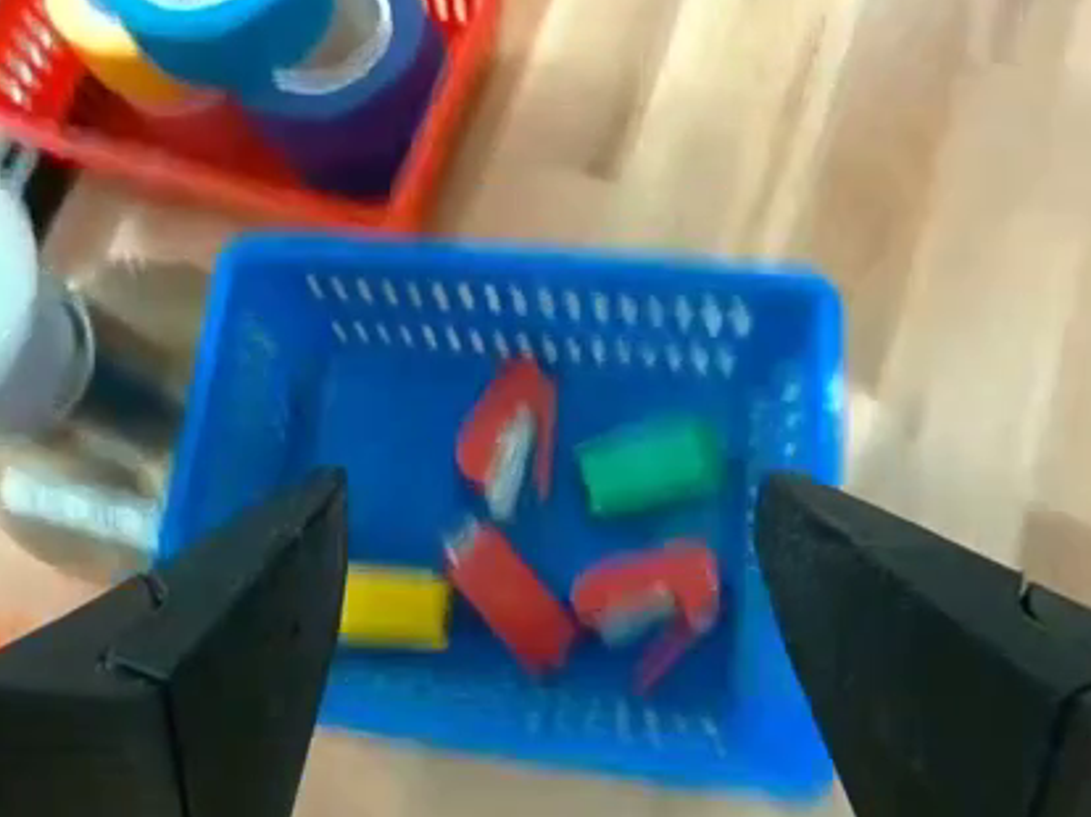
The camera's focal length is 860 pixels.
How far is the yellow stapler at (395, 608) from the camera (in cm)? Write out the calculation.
Real size ≈ 2.0 cm
Edges: (393, 647), (399, 568)
Apparent size = √((399 - 393)² + (647 - 568)²) = 79 px
Distance = focal length · real size / apparent size = 860 · 2.0 / 79 = 21.8 cm
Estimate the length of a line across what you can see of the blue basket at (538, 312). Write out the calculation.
Real size ≈ 11.4 cm
Edges: (483, 751), (542, 249)
Apparent size = √((542 - 483)² + (751 - 249)²) = 505 px
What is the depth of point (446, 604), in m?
0.227
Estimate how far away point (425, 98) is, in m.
0.248
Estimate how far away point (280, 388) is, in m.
0.236
